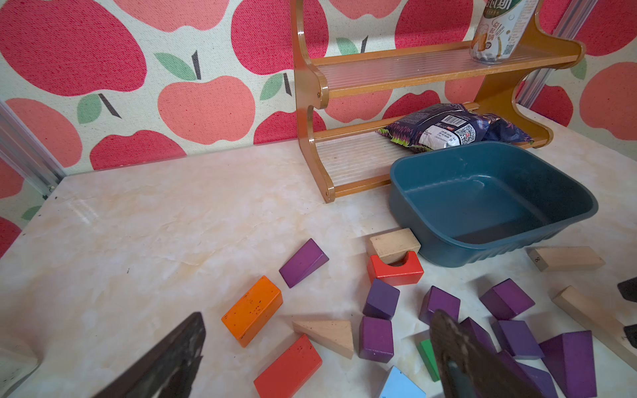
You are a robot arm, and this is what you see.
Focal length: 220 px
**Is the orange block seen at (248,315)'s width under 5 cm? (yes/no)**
yes

